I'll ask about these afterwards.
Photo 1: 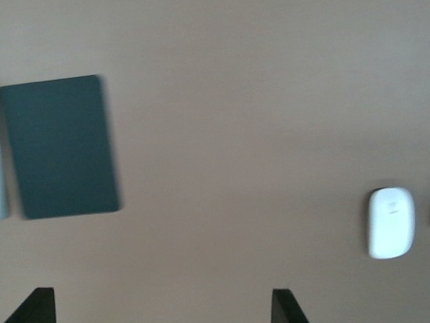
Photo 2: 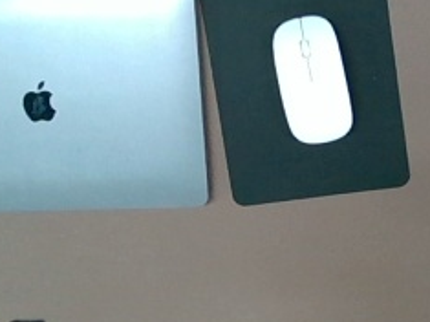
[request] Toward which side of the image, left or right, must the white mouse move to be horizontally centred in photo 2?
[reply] left
